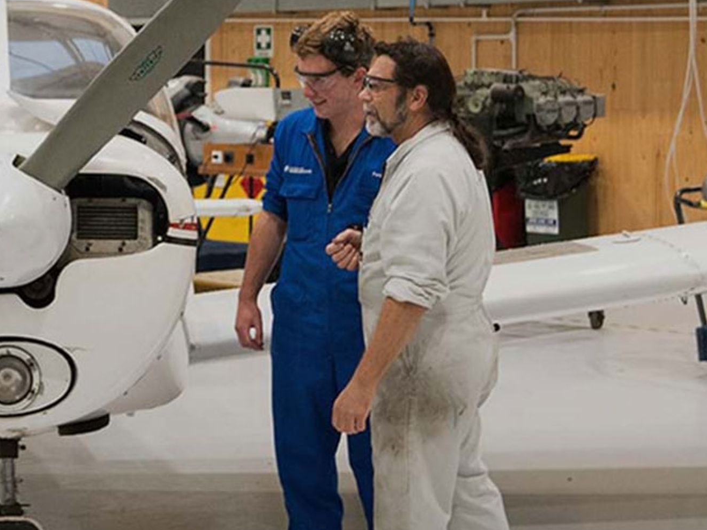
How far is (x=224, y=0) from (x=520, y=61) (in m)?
10.4

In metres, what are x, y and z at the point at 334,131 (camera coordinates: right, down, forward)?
(-0.06, -0.39, 4.79)

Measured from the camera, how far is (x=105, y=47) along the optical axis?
5.30m

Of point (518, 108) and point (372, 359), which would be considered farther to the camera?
point (518, 108)

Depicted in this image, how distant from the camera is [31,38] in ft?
16.6

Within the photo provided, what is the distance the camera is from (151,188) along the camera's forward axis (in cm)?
395

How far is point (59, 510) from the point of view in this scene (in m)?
5.94

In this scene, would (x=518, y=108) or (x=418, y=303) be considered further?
(x=518, y=108)

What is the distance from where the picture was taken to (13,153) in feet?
12.5

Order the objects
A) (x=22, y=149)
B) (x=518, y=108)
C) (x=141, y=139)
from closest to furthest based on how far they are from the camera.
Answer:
(x=22, y=149)
(x=141, y=139)
(x=518, y=108)

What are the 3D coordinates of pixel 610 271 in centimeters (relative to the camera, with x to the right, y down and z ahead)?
(90, 3, 583)

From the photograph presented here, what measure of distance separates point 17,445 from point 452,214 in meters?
1.29

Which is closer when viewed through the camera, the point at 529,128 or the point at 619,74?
the point at 529,128

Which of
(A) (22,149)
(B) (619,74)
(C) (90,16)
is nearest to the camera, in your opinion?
(A) (22,149)

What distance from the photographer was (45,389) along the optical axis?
3.85 meters

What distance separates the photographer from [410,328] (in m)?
3.90

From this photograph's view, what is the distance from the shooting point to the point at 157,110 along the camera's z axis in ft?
16.9

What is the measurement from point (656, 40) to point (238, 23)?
16.4ft

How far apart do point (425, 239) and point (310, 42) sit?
3.25 ft

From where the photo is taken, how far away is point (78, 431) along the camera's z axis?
4506 mm

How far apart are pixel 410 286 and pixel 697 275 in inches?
87.6

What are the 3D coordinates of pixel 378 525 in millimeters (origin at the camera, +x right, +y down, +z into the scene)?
(62, 649, 4076)

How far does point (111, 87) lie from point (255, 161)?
806 centimetres
